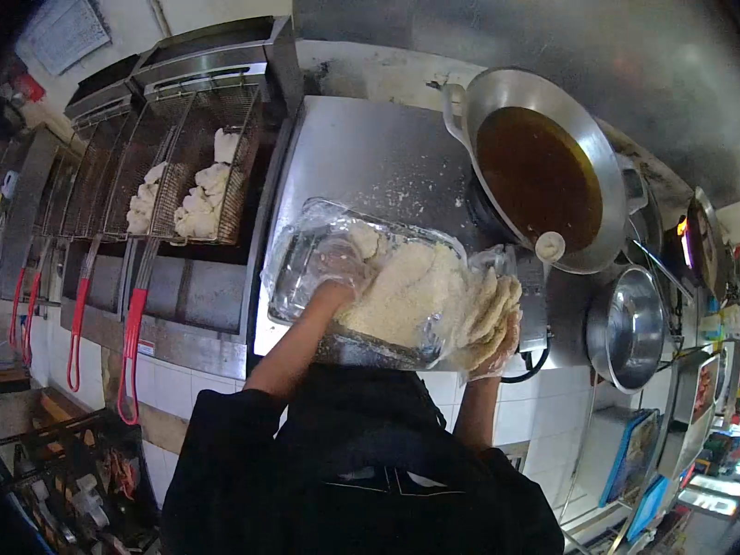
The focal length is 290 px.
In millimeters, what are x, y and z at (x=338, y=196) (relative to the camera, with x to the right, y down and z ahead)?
(-74, -187, 641)

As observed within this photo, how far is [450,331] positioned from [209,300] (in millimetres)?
548

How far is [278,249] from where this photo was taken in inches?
22.19

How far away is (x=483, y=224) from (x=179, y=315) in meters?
0.781

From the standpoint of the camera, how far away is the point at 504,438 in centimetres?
133.5

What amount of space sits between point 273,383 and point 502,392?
1411mm

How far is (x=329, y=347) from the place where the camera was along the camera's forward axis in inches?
23.14

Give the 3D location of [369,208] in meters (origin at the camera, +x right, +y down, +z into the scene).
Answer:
(-0.001, -0.154, 0.630)

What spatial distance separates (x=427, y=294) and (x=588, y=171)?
49.3cm

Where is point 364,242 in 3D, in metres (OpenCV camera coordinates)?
(-0.011, -0.071, 0.581)

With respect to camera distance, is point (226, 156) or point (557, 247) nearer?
point (557, 247)

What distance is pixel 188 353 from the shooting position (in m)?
0.525

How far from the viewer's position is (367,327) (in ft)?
1.872

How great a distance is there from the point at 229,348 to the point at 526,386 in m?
1.530

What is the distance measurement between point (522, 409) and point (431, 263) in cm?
133.7

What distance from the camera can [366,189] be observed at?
643 millimetres

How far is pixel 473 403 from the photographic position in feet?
1.455

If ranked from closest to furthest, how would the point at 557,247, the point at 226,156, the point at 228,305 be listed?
the point at 557,247, the point at 226,156, the point at 228,305

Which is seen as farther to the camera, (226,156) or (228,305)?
(228,305)

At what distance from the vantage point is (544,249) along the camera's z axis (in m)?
0.374

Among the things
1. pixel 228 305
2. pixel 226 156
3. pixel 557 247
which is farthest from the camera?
pixel 228 305

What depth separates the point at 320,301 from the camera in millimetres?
479
